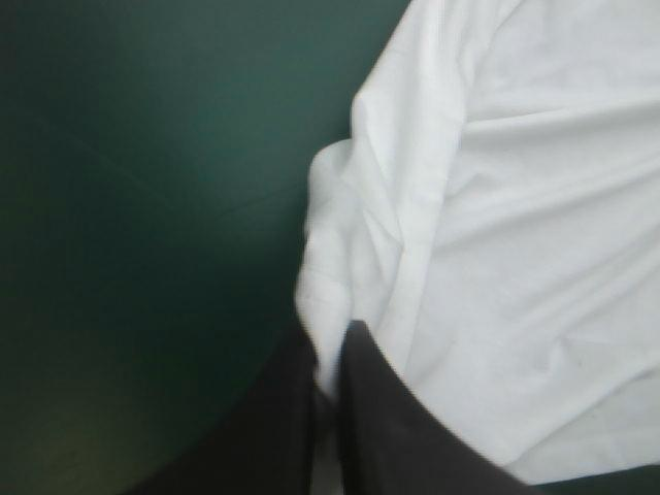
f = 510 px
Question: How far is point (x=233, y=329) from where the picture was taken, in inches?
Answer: approximately 11.3 in

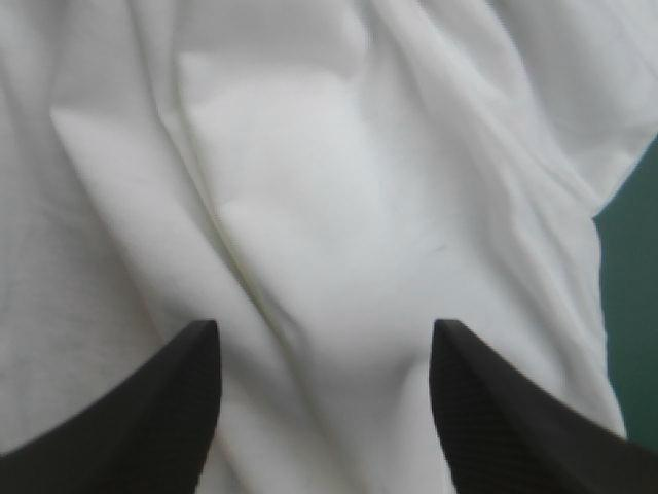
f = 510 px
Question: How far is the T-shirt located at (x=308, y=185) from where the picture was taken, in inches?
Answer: approximately 5.6 in

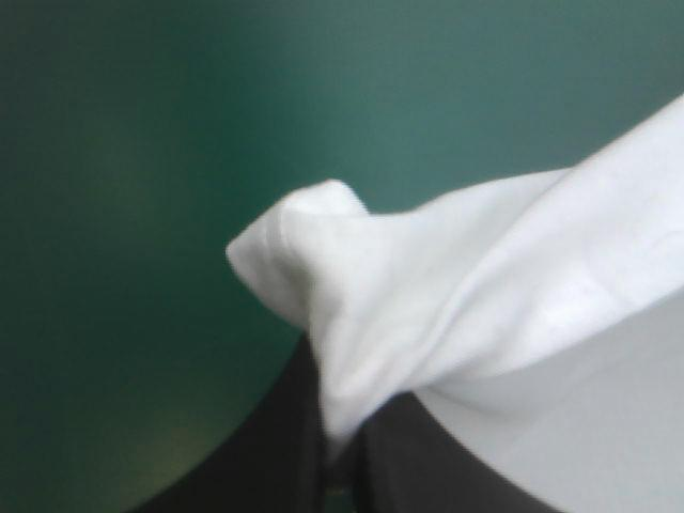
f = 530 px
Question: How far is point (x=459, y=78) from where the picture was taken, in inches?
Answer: approximately 15.0 in

